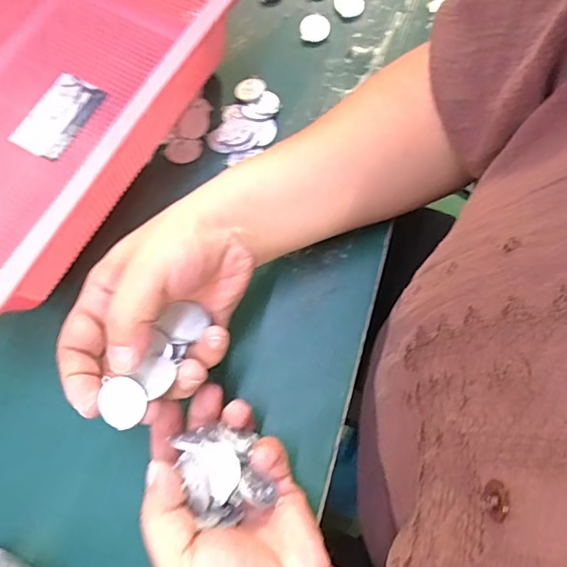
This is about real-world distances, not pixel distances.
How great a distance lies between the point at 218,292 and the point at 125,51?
0.238 meters

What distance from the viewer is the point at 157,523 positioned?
0.770 feet

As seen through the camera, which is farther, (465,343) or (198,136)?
(198,136)

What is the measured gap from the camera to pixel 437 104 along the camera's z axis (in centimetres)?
27.8

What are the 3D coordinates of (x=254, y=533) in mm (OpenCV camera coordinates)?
(-14, 126, 254)

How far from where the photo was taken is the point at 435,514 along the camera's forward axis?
201 mm

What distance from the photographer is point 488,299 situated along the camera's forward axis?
0.192 metres

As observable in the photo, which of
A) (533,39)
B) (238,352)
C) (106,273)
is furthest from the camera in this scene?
(238,352)

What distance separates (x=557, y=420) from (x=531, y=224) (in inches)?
2.87

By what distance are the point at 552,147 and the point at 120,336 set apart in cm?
21.1

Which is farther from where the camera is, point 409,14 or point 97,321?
point 409,14

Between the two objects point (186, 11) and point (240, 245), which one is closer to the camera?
point (240, 245)

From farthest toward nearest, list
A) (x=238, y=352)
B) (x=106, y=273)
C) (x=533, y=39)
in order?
(x=238, y=352) → (x=106, y=273) → (x=533, y=39)

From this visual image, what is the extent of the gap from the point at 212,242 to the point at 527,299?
0.151 metres

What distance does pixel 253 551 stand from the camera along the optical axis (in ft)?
0.782

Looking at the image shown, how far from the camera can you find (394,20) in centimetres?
39.3

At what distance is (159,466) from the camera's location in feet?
0.826

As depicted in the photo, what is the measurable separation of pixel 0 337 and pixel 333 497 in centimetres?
37.2

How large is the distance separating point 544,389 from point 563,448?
0.064ft

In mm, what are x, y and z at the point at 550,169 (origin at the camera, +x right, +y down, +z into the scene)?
(106, -45, 190)

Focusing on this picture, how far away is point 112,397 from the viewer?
0.808 ft

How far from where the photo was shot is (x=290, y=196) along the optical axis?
274mm

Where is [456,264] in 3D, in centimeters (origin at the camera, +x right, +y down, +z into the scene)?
(7.7, -0.9, 21.7)
